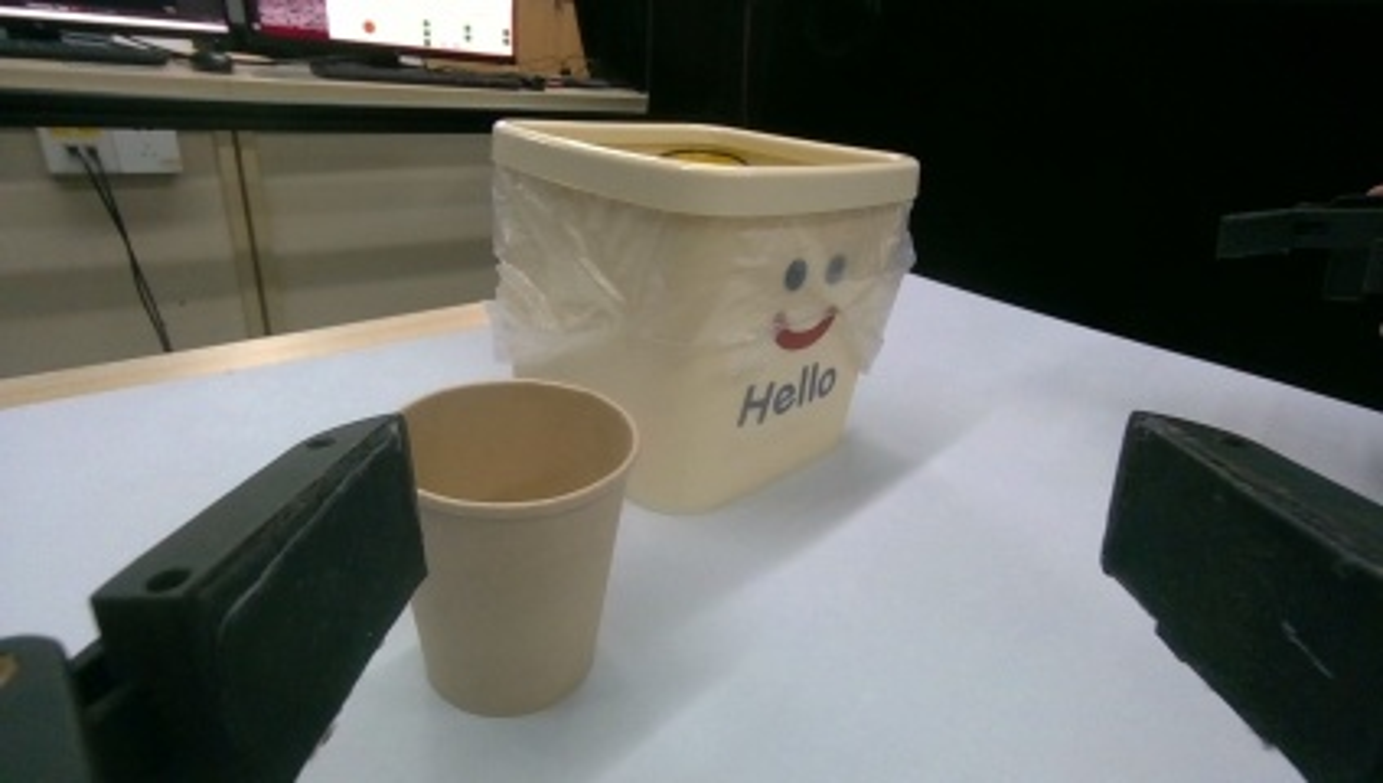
- What is the 3D position of the cup relative to the camera, given as x, y, z in metres with axes x right, y up, z backward?
= [-0.057, -0.018, -0.236]
